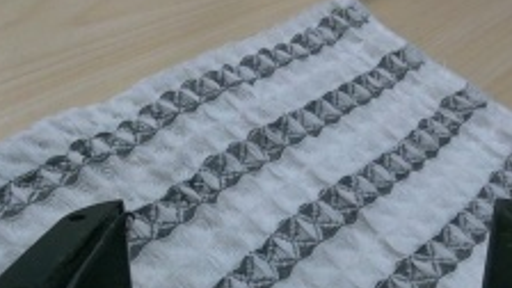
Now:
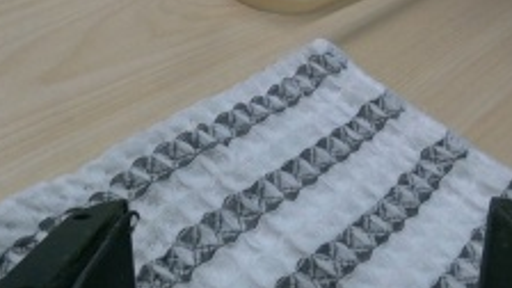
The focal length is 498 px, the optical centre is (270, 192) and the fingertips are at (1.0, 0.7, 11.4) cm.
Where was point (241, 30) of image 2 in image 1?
out of view
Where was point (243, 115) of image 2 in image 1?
[267, 59]
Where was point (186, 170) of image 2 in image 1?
[212, 104]
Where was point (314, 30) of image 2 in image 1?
out of view
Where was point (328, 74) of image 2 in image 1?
[350, 26]
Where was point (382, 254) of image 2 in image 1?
[403, 190]
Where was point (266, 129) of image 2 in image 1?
[290, 72]
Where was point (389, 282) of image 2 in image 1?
[409, 214]
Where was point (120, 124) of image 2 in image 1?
[149, 62]
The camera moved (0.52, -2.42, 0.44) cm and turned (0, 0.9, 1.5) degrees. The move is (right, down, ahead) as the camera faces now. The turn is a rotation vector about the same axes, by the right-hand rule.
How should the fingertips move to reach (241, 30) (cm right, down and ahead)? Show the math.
Same point in image 1: out of view, so can't triangulate
Estimated depth ≈ 25.1 cm
Right of the camera = (x − centre x) × depth / focal length = (241 − 270) × 25.1 / 498 = -1.5 cm
Down from the camera = (y − centre y) × depth / focal length = (30 − 192) × 25.1 / 498 = -8.2 cm
Offset = (right, down, depth) − fingertips = (-1.5, -8.2, 25.1) − (1.0, 0.7, 11.4) = (-2.5, -8.9, 13.7) cm
Between the fingers? no
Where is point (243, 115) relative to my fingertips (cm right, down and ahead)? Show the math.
Same point in image 1: (267, 59)
Lens distortion: small
With the camera's turn undone = (267, 59) rotated by (0, -0.9, -1.5) degrees = (256, 59)
Shift in y = 59 − 115 = -56 px
Pixels from centre = 59 − 192 = -133 px
Depth = (focal length × move down − pixels from centre × move ahead) / shift = (498 × (-2.42) − (-133) × 0.44) / (-56) = (-1205.16 − (-58.52)) / (-56) = -1146.64 / (-56) = 20.5 cm
Right of the camera = (x − centre x) × depth / focal length = (243 − 270) × 20.5 / 498 = -1.1 cm
Down from the camera = (y − centre y) × depth / focal length = (115 − 192) × 20.5 / 498 = -3.2 cm
Offset = (right, down, depth) − fingertips = (-1.1, -3.2, 20.5) − (1.0, 0.7, 11.4) = (-2.1, -3.9, 9.1) cm
Between the fingers? no
